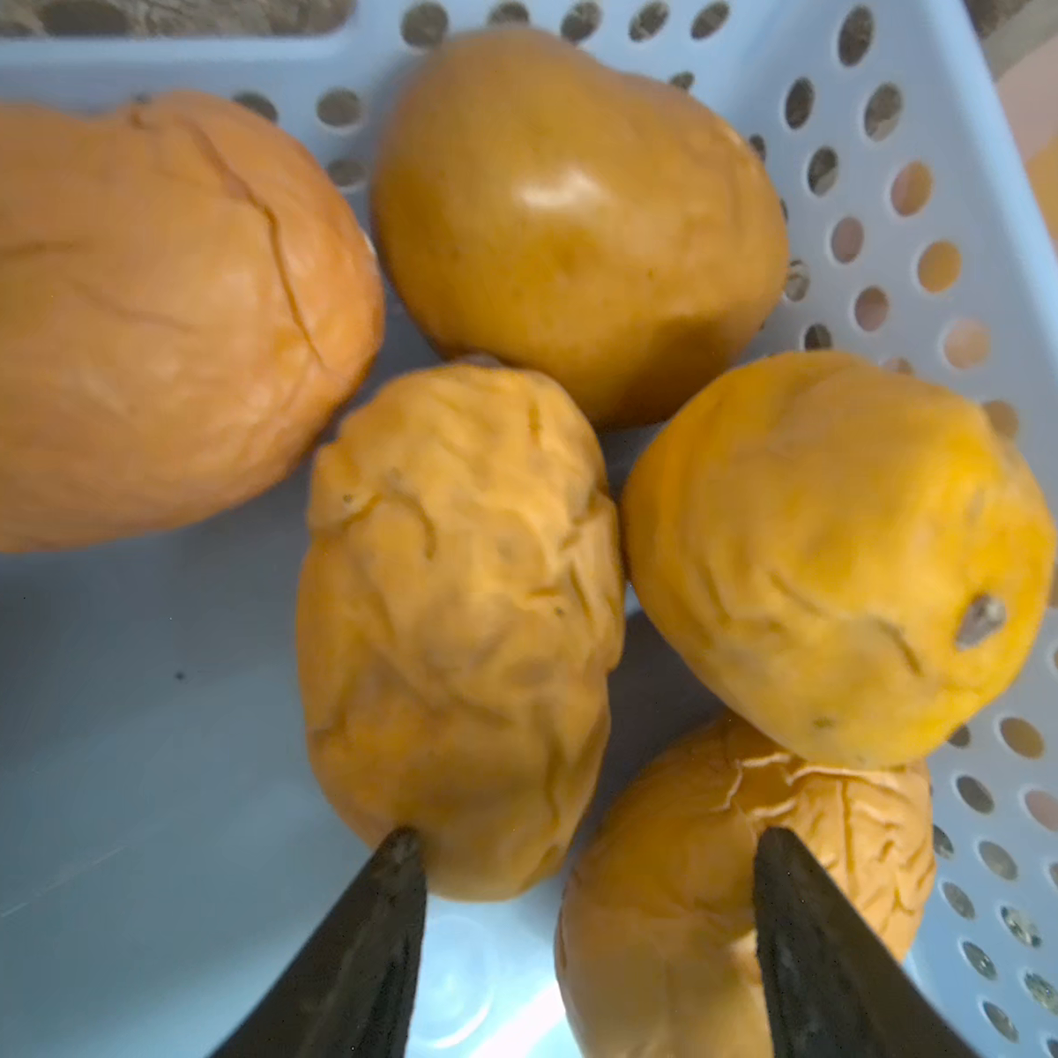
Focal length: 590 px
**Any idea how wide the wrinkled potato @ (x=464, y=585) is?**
5.1 cm

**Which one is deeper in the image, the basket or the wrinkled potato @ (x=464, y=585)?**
The basket

